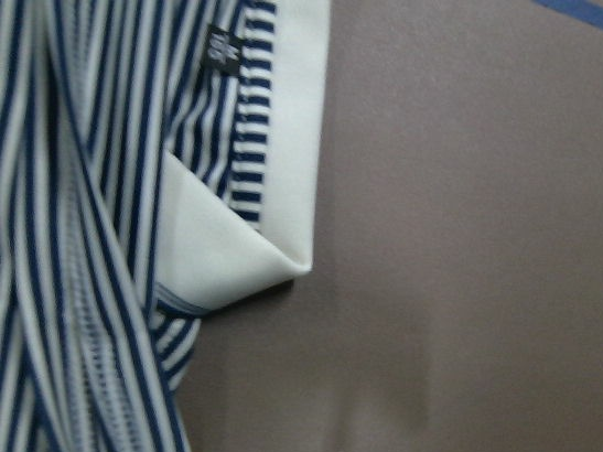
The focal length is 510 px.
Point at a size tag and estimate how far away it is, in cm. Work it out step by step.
Pixel: (224, 46)
Endpoints: (219, 70), (227, 32)
Size in pixels = sqrt((227 - 219)^2 + (70 - 32)^2) = 39 px
Actual size: about 1.3 cm
Depth = focal length * actual size / size in pixels = 510 * 1.3 / 39 = 17.0 cm
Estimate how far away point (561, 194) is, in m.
0.220
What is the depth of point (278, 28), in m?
0.180
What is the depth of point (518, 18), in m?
0.217
